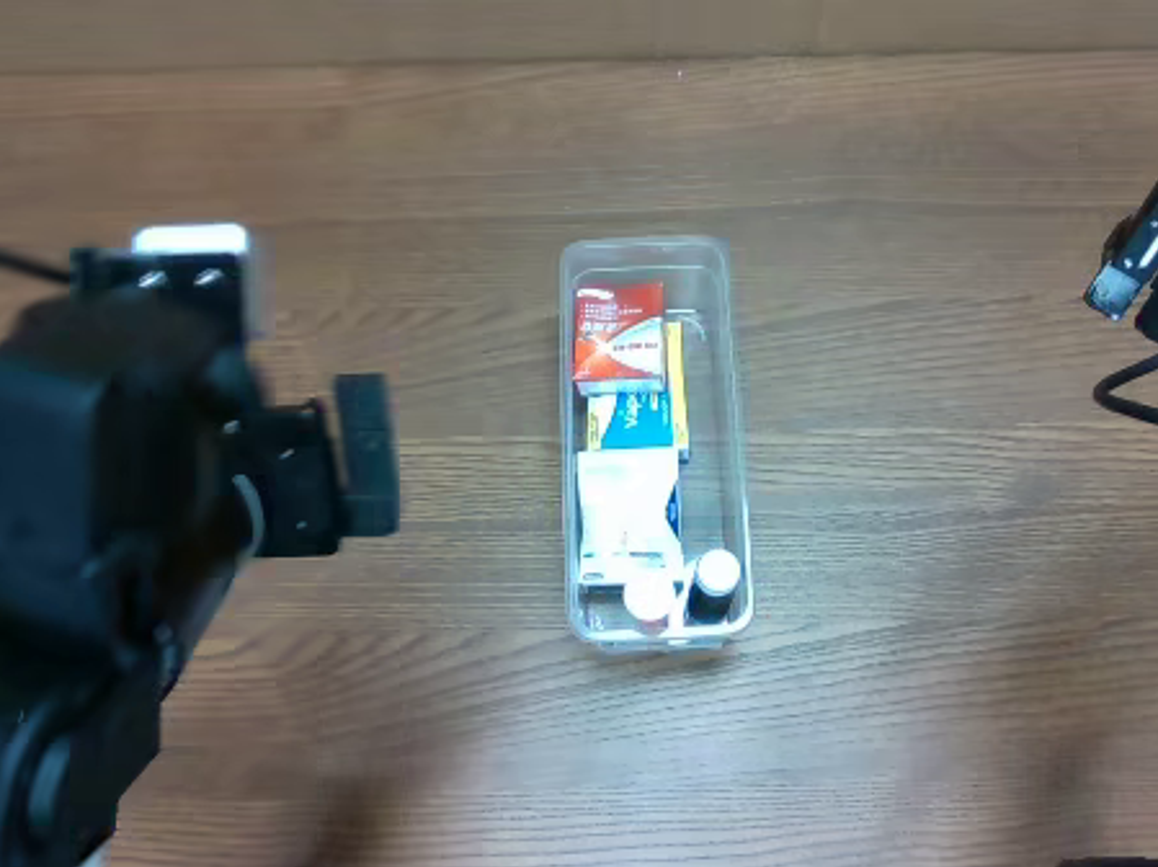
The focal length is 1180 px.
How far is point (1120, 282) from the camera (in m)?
0.566
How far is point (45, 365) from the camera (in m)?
0.319
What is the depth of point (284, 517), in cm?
47.0
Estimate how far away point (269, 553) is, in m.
0.477
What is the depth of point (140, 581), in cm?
35.7
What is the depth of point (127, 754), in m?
0.338
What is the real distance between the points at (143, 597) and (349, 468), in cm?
13.3
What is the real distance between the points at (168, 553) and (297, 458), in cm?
8.5
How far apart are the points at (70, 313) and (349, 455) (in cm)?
14.4
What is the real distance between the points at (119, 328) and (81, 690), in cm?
10.6
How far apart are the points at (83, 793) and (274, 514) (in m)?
0.166
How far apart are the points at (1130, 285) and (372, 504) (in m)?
0.370
